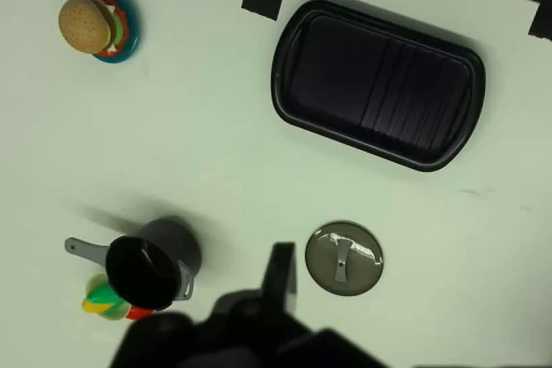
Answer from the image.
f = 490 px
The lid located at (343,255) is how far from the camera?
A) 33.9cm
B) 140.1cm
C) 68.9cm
C
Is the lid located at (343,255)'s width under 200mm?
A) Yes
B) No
A
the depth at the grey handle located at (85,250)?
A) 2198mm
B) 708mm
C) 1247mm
B
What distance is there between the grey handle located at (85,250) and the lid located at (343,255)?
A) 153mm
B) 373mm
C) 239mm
B
